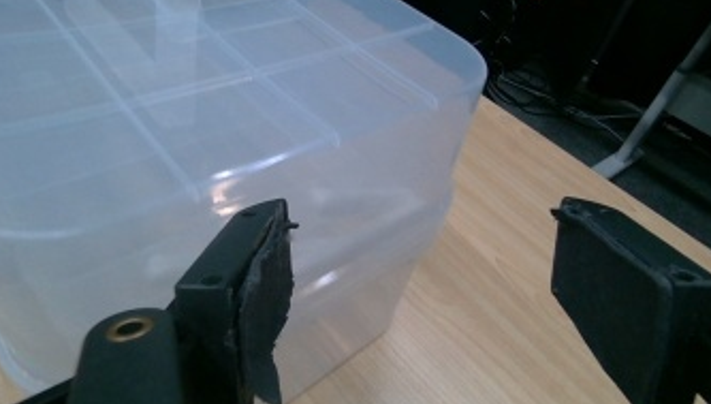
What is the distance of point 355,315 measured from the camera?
0.244 metres

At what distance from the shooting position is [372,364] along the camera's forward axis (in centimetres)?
27.6

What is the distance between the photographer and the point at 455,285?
326 mm

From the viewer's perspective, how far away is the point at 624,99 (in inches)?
72.52

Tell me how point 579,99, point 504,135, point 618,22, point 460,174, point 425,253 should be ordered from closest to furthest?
1. point 425,253
2. point 460,174
3. point 504,135
4. point 618,22
5. point 579,99

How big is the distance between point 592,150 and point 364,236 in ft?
5.603

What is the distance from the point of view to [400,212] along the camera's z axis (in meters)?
0.198

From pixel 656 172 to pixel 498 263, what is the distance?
1614mm

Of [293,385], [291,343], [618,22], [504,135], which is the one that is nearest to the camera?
[291,343]

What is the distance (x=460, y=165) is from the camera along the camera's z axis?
0.423 meters

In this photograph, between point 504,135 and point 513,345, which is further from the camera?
point 504,135

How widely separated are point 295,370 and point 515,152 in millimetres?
316

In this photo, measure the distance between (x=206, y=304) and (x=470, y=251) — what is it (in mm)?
305

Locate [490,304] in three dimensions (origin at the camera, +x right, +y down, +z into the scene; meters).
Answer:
(0.094, 0.071, 0.319)

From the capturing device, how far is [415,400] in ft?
0.869

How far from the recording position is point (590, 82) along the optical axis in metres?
1.886

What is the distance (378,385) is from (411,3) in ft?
5.247

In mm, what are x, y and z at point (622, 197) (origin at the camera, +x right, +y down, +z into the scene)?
(255, -4, 428)

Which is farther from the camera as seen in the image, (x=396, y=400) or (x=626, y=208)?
(x=626, y=208)

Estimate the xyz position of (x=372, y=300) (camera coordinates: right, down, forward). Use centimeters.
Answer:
(0.9, 5.2, 24.5)

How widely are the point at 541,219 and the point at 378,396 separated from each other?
0.707 ft

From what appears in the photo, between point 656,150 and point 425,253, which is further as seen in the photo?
point 656,150

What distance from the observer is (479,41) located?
169.7 centimetres
